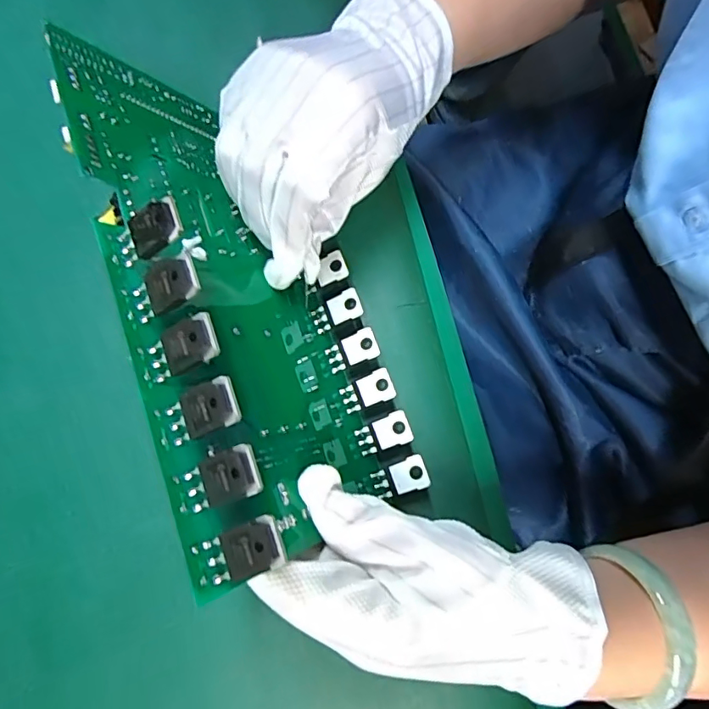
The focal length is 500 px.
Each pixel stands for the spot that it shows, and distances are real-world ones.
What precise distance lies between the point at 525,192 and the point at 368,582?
0.335 metres

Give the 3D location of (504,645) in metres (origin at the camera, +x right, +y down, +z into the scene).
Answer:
(0.056, 0.108, 0.187)

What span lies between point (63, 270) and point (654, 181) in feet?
1.077

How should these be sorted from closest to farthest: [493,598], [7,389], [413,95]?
[493,598] → [413,95] → [7,389]

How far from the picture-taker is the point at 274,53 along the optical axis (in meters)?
0.223

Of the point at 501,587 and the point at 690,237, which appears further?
the point at 690,237

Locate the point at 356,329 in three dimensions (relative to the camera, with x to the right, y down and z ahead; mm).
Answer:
(1, -13, 260)

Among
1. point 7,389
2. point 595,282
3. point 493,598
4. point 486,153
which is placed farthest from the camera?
point 486,153

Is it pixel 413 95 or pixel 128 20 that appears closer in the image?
pixel 413 95

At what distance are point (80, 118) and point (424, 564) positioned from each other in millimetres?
217

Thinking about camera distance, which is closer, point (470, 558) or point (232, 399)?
point (232, 399)

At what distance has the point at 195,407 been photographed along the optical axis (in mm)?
163

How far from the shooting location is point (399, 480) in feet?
0.807

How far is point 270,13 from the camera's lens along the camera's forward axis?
1.309ft

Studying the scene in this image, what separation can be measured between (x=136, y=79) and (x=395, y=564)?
0.797 ft

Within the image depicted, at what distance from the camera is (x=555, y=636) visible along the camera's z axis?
0.633 feet

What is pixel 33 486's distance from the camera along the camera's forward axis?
0.834 feet

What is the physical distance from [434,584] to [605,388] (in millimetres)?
245

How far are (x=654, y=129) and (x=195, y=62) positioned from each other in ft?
1.126

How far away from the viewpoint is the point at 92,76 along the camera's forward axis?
0.686 feet

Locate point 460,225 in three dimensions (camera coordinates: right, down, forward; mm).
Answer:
(77, -95, 365)

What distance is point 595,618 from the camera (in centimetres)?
20.1

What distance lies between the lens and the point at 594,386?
37.1cm
